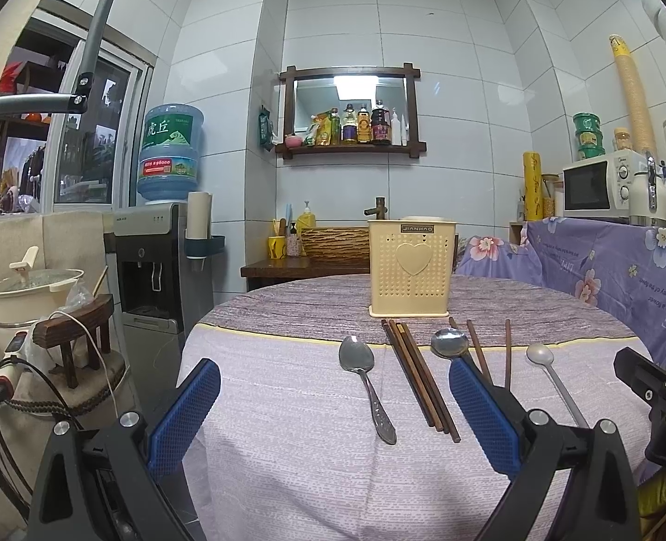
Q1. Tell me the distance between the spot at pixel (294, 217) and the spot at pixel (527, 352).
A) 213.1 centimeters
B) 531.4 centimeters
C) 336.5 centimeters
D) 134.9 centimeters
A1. D)

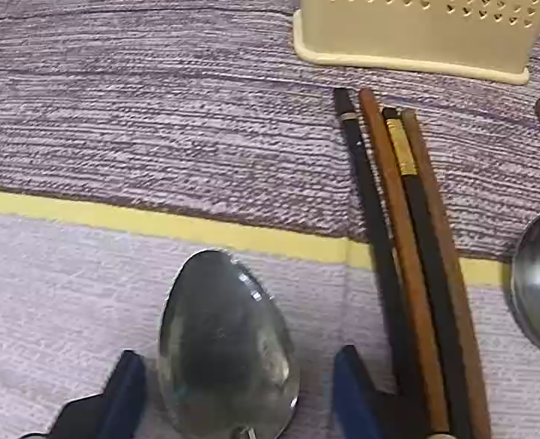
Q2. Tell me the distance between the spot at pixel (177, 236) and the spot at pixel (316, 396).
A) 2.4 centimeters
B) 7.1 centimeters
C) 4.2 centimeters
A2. B)

